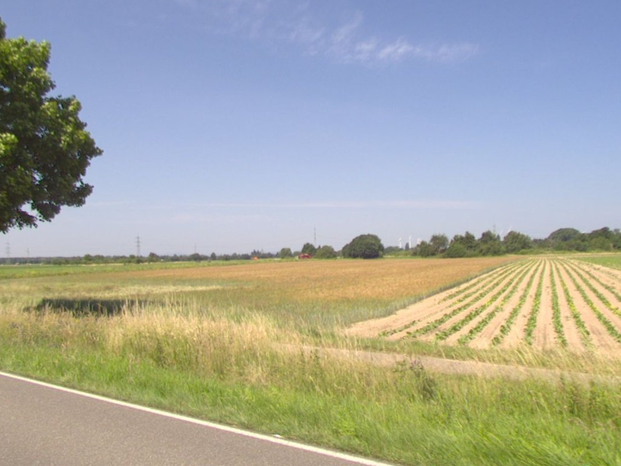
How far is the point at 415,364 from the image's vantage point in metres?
12.5

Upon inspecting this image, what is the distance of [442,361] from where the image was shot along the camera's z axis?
12988mm

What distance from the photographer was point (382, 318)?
81.0 feet

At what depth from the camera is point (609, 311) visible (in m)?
27.0

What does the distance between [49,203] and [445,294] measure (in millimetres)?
25812

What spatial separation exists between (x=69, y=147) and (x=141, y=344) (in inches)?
495

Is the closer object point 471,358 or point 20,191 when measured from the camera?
point 471,358

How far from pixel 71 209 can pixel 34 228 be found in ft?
12.2

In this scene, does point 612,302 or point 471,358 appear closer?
point 471,358

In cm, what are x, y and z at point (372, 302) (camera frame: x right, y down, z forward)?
(280, 309, 2729)

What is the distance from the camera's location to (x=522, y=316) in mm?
25611

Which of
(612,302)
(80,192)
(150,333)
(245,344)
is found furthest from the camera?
(612,302)

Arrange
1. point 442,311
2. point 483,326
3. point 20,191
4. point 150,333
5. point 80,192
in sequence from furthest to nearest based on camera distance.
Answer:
point 442,311
point 80,192
point 483,326
point 20,191
point 150,333

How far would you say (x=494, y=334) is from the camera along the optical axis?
19.3 m

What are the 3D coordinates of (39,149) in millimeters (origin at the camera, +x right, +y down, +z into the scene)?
(-9400, -2804, 20224)

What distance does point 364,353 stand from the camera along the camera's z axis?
14.5 m

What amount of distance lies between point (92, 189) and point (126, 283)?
156ft

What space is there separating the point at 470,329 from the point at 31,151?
635 inches

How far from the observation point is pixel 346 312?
81.7 ft

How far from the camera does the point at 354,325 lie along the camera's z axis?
72.0 feet

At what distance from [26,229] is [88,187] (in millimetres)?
3734

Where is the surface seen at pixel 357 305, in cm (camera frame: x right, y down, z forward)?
(208, 318, 2675)

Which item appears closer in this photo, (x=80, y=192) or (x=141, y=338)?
(x=141, y=338)
